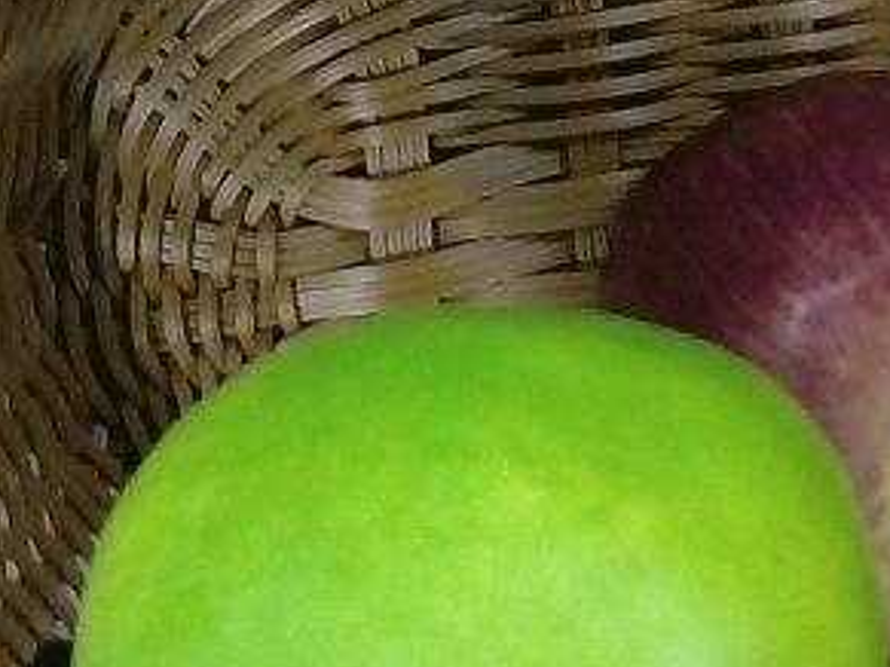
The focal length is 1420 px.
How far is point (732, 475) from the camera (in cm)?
12.8
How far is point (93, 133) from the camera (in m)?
0.23
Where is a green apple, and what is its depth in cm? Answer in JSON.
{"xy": [481, 607], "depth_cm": 11.9}
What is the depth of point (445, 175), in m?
0.23
